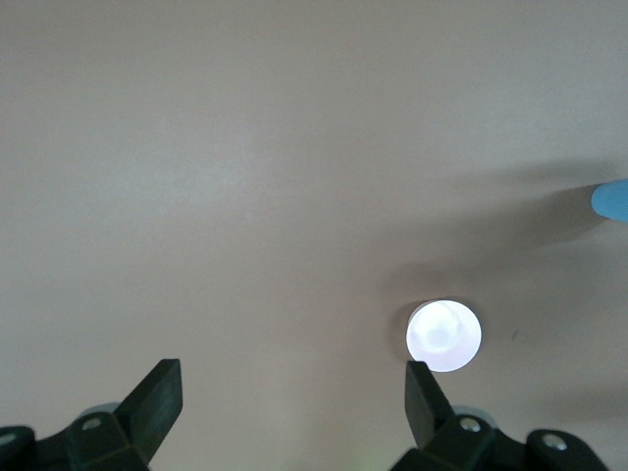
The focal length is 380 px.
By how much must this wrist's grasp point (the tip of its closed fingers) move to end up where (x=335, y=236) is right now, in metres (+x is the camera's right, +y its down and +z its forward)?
(0.040, -0.067, 0.463)

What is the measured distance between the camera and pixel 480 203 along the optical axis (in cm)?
61.4

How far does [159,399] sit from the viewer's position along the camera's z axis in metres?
0.132

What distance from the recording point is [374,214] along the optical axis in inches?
24.45

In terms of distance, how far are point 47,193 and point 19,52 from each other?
0.737 feet

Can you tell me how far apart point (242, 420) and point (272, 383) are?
3.52 inches

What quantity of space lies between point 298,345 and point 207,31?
0.531 metres

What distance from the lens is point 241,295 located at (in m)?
0.644

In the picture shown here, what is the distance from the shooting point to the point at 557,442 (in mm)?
96

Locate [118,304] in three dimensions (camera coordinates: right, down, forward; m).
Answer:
(-0.343, 0.112, 0.652)

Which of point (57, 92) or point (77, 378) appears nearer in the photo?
point (57, 92)

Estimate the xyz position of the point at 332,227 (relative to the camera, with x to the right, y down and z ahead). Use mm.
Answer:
(25, -21, 626)

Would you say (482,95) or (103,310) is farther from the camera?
(103,310)

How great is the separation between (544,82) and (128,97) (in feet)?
2.161

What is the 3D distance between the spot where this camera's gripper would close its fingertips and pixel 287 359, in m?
0.515

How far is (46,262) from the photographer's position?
646 mm

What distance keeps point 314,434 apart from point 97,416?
0.628m

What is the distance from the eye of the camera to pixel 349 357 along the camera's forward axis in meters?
0.653

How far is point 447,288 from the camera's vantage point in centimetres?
63.4

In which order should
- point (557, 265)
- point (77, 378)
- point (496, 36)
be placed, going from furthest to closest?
1. point (77, 378)
2. point (557, 265)
3. point (496, 36)

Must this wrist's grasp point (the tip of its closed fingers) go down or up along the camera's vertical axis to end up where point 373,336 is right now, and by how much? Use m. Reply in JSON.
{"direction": "down", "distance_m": 0.102}

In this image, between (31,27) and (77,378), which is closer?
(31,27)

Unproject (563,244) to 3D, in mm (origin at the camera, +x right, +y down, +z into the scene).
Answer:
(405, 8, 619)

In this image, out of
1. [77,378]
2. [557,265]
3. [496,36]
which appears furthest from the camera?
[77,378]

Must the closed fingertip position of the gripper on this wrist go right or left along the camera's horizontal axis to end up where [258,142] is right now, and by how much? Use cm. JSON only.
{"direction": "left", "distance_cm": 8.4}

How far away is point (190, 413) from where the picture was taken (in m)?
0.674

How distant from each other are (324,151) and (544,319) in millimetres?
463
